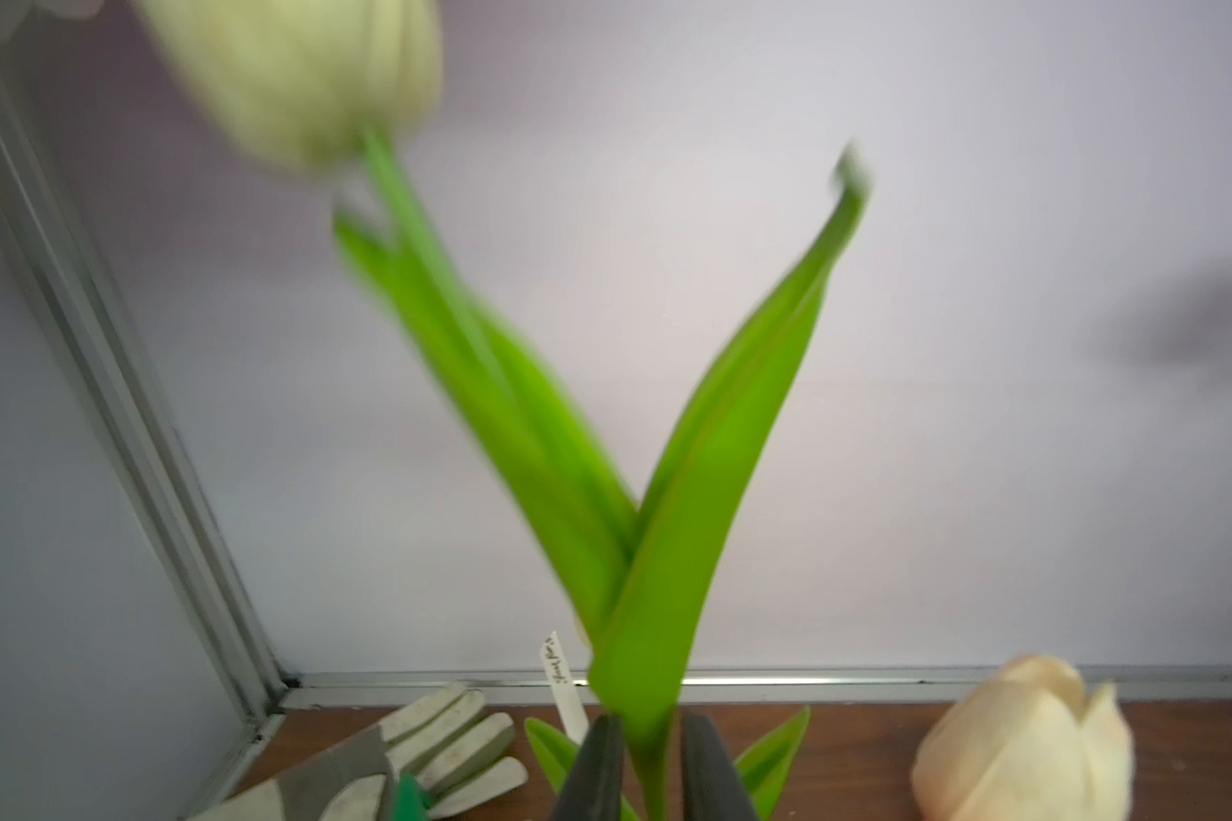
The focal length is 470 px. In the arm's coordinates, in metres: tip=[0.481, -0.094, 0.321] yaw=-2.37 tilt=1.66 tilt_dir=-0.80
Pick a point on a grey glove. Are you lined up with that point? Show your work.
Grey glove: pixel (408, 750)
Going straight down, the gripper lands at: (646, 725)
Gap right in the picture ≈ -0.200 m
Gap up in the picture ≈ 0.216 m, after correcting for the viewing angle (in raw pixels, the point is below the landing spot)
Picture right, in the arm's axes = (cos(yaw), sin(yaw)) = (cos(-2.37), sin(-2.37)) = (-0.717, -0.697)
Picture up, in the arm's axes = (-sin(yaw), cos(yaw)) = (0.697, -0.717)
Move = gap right × picture right + gap up × picture up = -0.200 × (-0.717, -0.697) + 0.216 × (0.697, -0.717) = (0.294, -0.015) m
New position = tip + move = (0.481, -0.094) + (0.294, -0.015) = (0.775, -0.109) m
Distance to move = √(0.294² + (-0.015)²) = 0.294 m
Lined up (within 0.02 m)? 0.294 ≥ 0.02, so no
